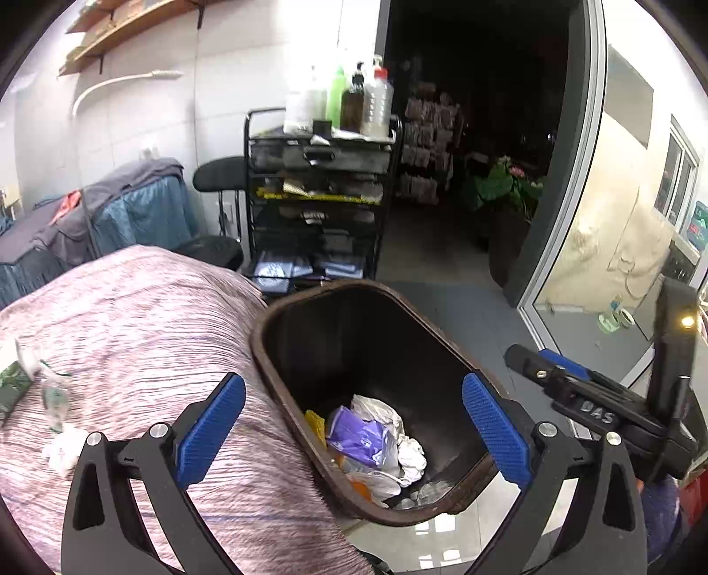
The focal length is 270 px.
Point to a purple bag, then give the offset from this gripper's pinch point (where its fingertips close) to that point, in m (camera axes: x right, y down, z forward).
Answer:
[361, 437], offset (0.010, 0.204, 0.287)

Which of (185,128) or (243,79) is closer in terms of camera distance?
(243,79)

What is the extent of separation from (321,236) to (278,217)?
12.1cm

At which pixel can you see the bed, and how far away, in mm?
[132,319], 205 mm

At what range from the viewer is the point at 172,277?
266mm

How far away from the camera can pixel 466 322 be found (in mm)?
1333

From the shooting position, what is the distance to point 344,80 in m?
0.54

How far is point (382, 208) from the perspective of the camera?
0.64 meters

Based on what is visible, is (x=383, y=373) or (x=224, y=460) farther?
(x=383, y=373)

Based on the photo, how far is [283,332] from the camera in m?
0.35

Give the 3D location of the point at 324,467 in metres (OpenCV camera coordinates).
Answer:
(-0.025, 0.140, 0.191)

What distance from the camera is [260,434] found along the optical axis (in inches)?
7.03

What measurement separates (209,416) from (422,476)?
44.7 cm

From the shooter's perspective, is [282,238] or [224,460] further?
[282,238]

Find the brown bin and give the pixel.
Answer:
[283,335]

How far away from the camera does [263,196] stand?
0.60 metres

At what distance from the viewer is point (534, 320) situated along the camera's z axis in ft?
4.25

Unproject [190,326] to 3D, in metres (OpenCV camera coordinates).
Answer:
(-0.154, 0.028, 0.220)

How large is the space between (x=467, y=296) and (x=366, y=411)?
1235 millimetres

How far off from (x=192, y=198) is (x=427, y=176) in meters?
2.26
